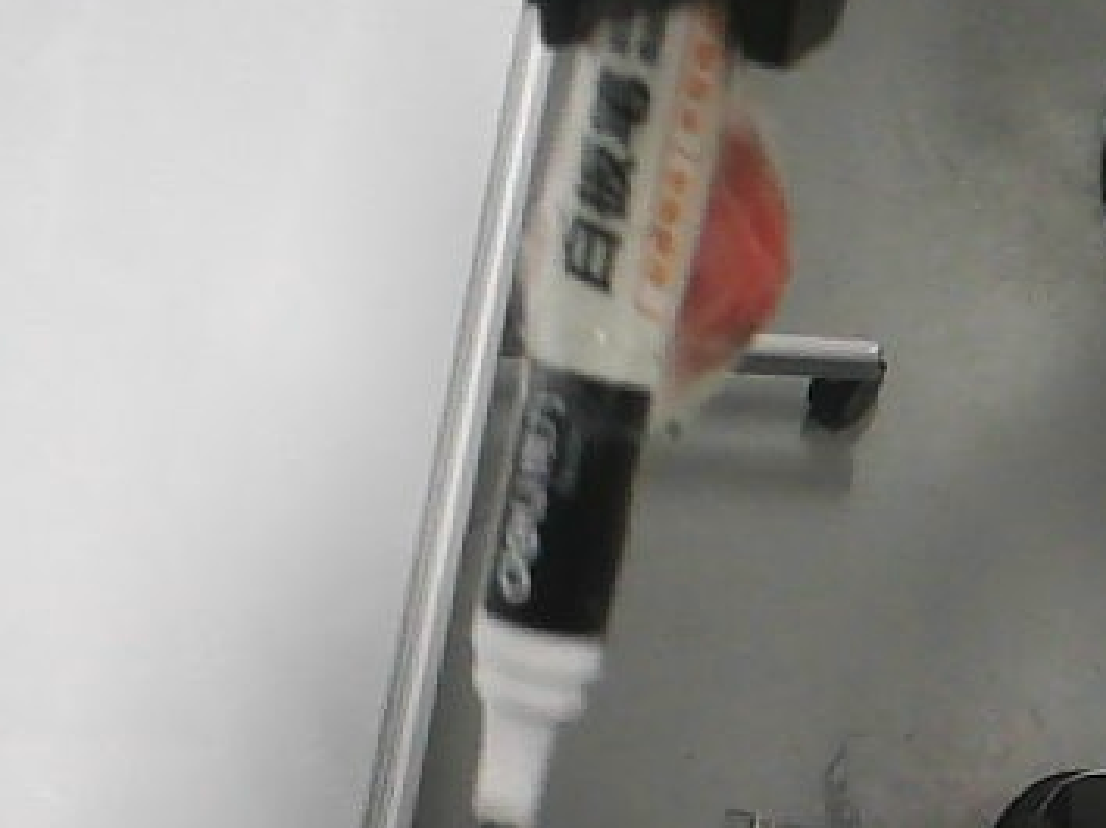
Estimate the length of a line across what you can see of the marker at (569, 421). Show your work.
Actual size: about 9.0 cm
Edges: (480, 819), (662, 14)
Size in pixels = sqrt((662 - 480)^2 + (819 - 14)^2) = 825 px
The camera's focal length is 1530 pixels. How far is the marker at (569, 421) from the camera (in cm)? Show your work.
Distance = focal length * actual size / size in pixels = 1530 * 9.0 / 825 = 16.7 cm
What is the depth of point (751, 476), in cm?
125.9
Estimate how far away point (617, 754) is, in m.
1.168
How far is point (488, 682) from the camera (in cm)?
16.9
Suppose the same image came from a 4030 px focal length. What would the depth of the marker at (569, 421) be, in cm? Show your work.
Distance = focal length * actual size / size in pixels = 4030 * 9.0 / 825 = 44.0 cm
